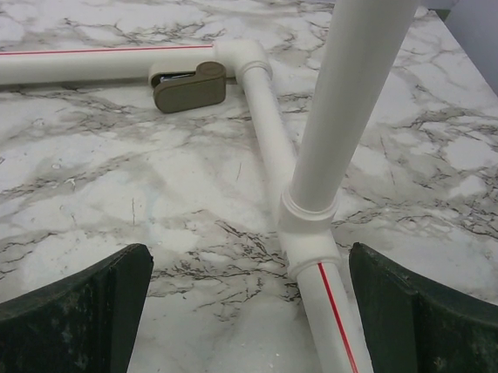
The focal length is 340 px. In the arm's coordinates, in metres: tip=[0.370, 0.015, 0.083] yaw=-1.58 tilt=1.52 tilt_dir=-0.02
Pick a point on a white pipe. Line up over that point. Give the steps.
White pipe: at (368, 28)
Where the gripper would land: (241, 311)
Offset right in the picture ≈ 0.033 m
Offset up in the picture ≈ 0.033 m
Picture right, in the arm's axes = (cos(yaw), sin(yaw)) = (cos(-1.58), sin(-1.58)) = (-0.009, -1.000)
Picture up, in the arm's axes = (-sin(yaw), cos(yaw)) = (1.000, -0.009)
Move = offset right × picture right + offset up × picture up = 0.033 × (-0.009, -1.000) + 0.033 × (1.000, -0.009) = (0.033, -0.033) m
New position = tip + move = (0.370, 0.015) + (0.033, -0.033) = (0.403, -0.018) m
Length of the move = √(0.033² + (-0.033)²) = 0.047 m
Already lined up (within 0.02 m)? 0.047 ≥ 0.02, so no
